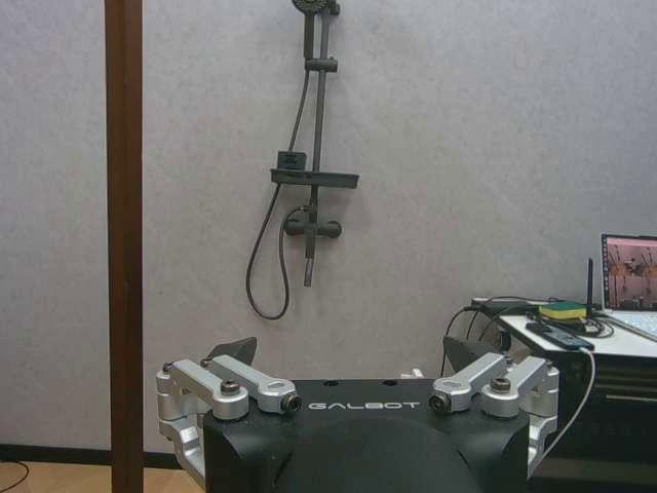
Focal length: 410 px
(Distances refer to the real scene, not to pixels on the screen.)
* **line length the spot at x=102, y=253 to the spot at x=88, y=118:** 0.5 metres
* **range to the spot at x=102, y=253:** 1.4 metres
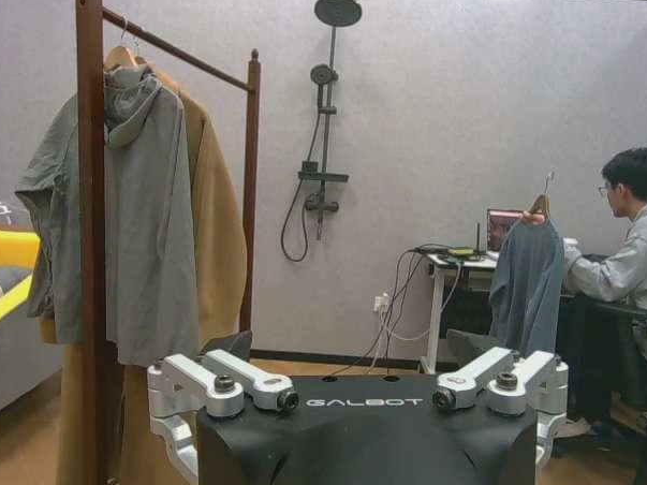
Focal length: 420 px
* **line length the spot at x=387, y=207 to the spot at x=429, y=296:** 0.6 metres
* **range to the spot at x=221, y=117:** 2.4 metres
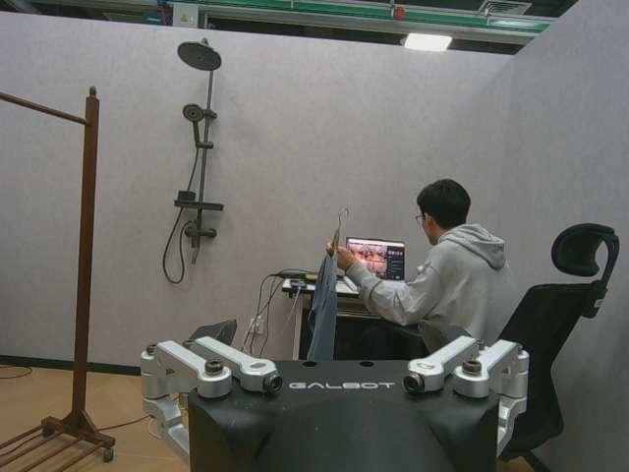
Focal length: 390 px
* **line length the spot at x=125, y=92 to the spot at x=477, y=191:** 2.2 metres
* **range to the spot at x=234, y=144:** 2.3 metres
